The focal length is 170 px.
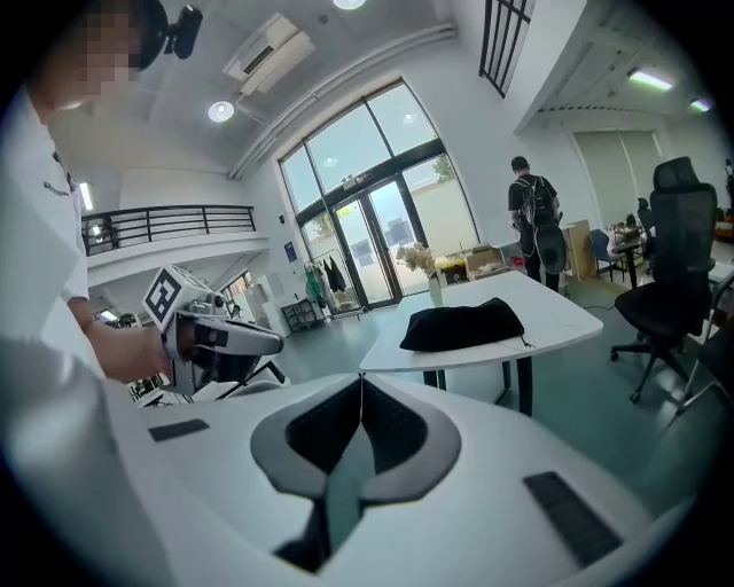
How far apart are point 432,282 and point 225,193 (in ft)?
17.60

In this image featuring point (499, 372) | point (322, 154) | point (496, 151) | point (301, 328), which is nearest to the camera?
point (499, 372)

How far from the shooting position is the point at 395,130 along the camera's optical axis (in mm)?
2672

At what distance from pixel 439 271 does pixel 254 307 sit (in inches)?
187.46

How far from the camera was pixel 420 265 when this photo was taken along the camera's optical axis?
0.76 metres

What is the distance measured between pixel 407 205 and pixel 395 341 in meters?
3.03

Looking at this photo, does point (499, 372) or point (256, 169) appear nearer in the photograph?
point (499, 372)

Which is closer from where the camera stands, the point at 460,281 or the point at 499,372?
the point at 499,372

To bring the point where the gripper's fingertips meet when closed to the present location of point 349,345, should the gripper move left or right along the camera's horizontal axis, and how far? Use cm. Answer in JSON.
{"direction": "left", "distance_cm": 22.7}

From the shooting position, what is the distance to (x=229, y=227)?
3526 mm

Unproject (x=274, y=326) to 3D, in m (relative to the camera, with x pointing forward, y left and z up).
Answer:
(4.133, 2.325, -1.018)

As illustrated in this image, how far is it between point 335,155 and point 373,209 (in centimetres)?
155.5

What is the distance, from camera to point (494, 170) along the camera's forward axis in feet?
6.71

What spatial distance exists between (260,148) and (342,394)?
207.74 inches

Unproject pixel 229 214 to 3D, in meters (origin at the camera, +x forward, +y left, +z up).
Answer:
(3.537, 3.396, 1.819)

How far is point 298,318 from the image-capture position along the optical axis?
4.11 m

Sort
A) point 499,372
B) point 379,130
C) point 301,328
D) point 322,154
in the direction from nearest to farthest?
point 499,372, point 379,130, point 322,154, point 301,328

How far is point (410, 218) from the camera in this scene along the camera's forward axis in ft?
10.04

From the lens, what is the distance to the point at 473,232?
267.7 centimetres

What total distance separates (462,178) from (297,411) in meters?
3.31

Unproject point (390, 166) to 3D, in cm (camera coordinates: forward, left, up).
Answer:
(290.0, -49.6, 229.6)

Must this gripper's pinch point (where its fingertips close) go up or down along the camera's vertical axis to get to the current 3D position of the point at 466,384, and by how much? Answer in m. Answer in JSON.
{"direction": "down", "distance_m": 0.672}

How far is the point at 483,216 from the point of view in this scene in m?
2.35

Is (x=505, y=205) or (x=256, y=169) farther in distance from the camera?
(x=256, y=169)

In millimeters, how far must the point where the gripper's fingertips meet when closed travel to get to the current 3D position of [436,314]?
493

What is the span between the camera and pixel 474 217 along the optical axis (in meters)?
2.53

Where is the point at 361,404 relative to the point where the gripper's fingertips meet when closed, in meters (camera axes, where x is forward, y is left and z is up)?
(-0.010, -0.005, -0.020)
